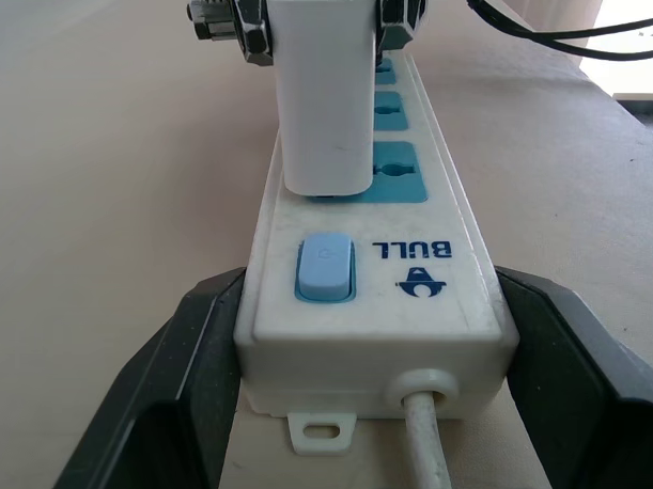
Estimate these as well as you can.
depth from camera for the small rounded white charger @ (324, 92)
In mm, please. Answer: Around 89mm.
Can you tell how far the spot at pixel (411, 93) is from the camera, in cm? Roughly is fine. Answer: Around 16cm.
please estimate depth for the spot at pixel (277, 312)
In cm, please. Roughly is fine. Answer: Around 8cm.
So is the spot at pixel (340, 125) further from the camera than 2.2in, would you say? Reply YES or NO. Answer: YES.
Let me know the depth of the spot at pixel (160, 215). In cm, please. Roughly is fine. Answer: Around 16cm.
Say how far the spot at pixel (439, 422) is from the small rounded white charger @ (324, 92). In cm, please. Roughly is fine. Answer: Around 8cm.
